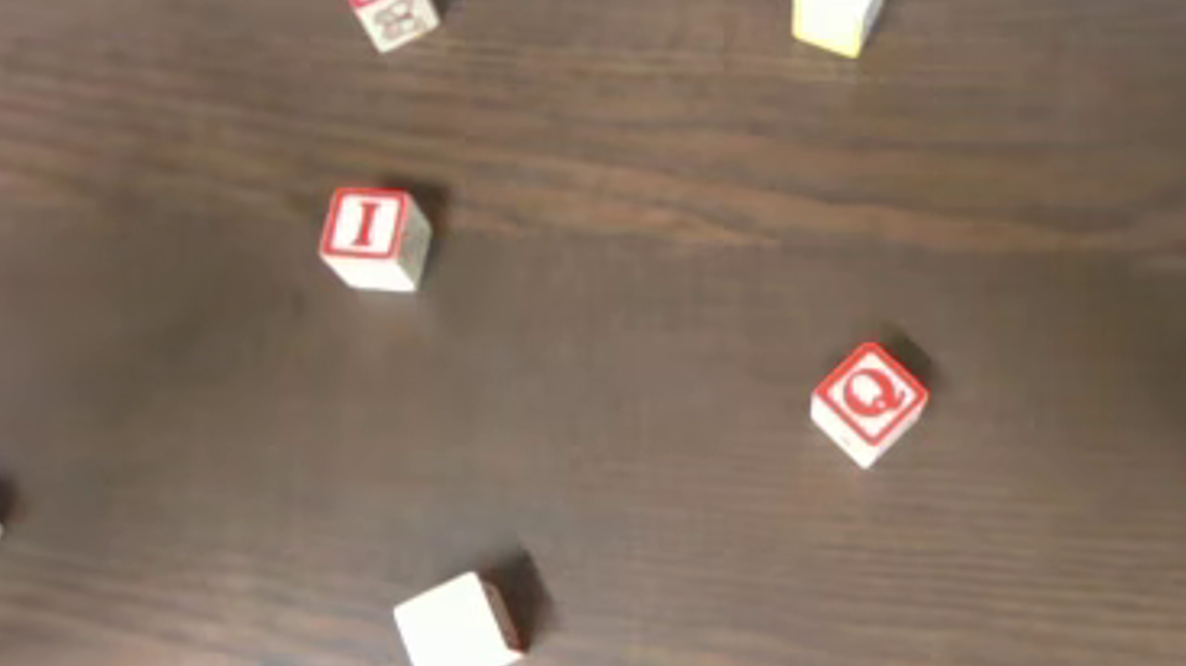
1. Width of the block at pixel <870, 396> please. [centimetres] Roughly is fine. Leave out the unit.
4
